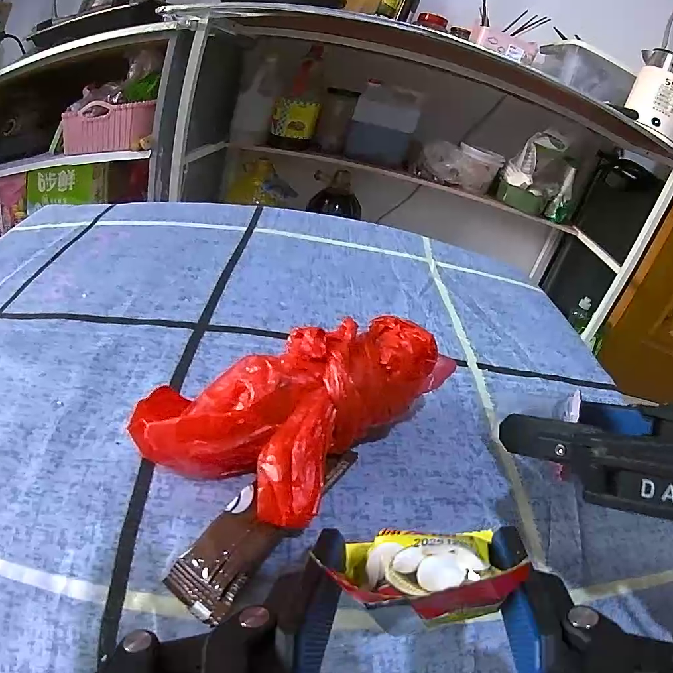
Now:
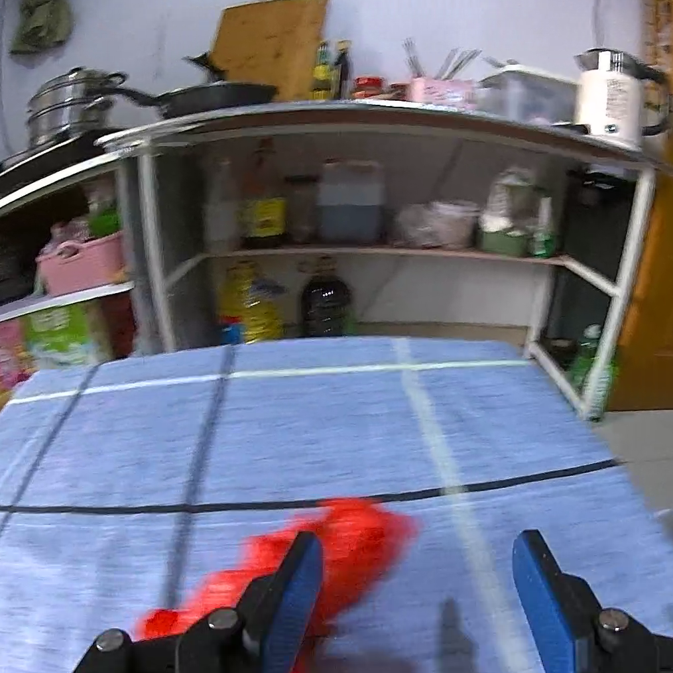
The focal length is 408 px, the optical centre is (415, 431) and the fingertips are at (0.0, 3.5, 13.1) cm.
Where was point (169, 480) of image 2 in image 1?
[182, 300]
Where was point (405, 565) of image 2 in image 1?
[422, 414]
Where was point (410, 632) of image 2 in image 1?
[423, 475]
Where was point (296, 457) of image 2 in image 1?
[319, 303]
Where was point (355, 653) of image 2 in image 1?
[370, 484]
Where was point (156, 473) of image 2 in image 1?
[168, 293]
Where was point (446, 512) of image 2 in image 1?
[463, 380]
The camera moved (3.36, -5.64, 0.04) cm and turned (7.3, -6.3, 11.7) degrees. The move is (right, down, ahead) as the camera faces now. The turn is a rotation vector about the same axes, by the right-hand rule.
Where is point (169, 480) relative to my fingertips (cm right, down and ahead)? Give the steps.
Match in image 1: (182, 300)
Lens distortion: too large to triangulate
Depth by eye ≈ 23.5 cm
Right of the camera ≈ -16.4 cm
Down from the camera ≈ 3.2 cm
Offset = (right, down, depth) − fingertips = (-16.4, 3.2, 23.5) − (0.0, 3.5, 13.1) = (-16.4, -0.3, 10.4) cm
Between the fingers? no
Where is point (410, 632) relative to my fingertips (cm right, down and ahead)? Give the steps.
Match in image 1: (423, 475)
Lens distortion: too large to triangulate
Depth by eye ≈ 17.7 cm
Right of the camera ≈ -0.3 cm
Down from the camera ≈ 9.5 cm
Offset = (right, down, depth) − fingertips = (-0.3, 9.5, 17.7) − (0.0, 3.5, 13.1) = (-0.3, 6.0, 4.6) cm
Between the fingers? no
